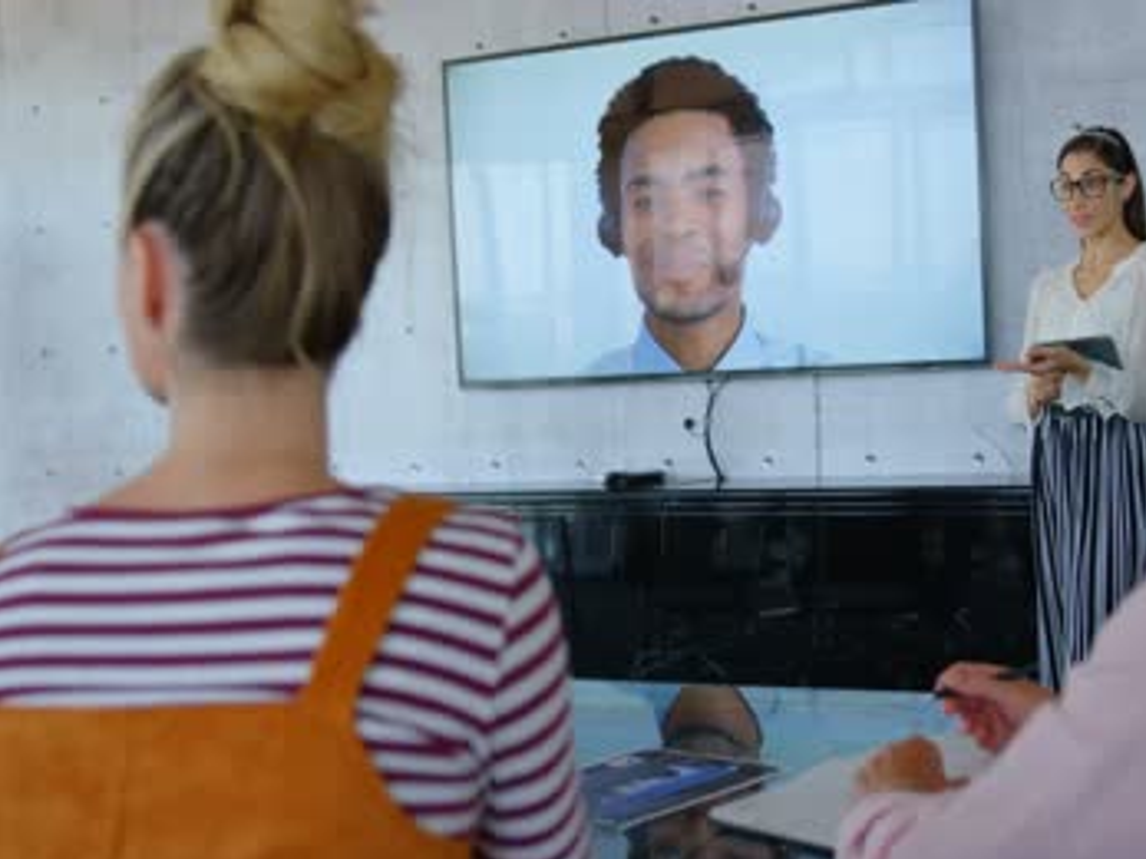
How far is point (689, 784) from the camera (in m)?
1.605
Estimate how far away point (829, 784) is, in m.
1.471
